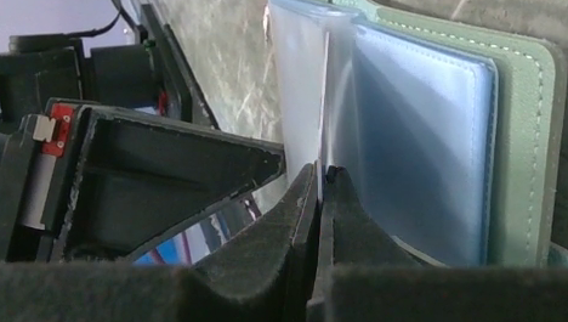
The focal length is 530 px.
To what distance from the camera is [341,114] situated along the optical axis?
0.524 feet

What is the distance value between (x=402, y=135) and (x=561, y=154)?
0.04 meters

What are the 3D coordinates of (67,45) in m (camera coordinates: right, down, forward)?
(-0.188, -0.102, 0.477)

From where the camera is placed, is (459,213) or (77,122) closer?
(459,213)

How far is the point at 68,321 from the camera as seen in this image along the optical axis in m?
0.03

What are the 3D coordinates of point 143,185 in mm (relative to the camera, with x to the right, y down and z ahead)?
(-57, 9, 227)

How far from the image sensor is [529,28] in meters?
0.10

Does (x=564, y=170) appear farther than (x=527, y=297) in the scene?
Yes

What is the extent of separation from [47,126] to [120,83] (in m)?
0.30

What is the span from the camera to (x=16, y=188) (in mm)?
212

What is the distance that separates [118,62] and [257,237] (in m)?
0.44

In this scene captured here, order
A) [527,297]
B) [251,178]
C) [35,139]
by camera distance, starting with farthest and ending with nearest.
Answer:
1. [251,178]
2. [35,139]
3. [527,297]

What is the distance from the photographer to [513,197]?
0.10 m

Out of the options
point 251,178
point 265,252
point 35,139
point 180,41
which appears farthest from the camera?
point 180,41

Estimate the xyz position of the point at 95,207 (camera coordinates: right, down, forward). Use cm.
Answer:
(-7.5, 1.8, 22.5)

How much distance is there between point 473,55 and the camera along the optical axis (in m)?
0.10

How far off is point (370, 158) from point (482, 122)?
5.0 cm

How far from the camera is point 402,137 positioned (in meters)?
0.13

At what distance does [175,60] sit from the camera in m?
0.48

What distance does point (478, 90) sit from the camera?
0.10m

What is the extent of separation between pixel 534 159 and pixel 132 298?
83 mm

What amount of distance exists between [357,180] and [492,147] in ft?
0.19

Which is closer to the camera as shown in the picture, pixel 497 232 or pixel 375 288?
pixel 375 288
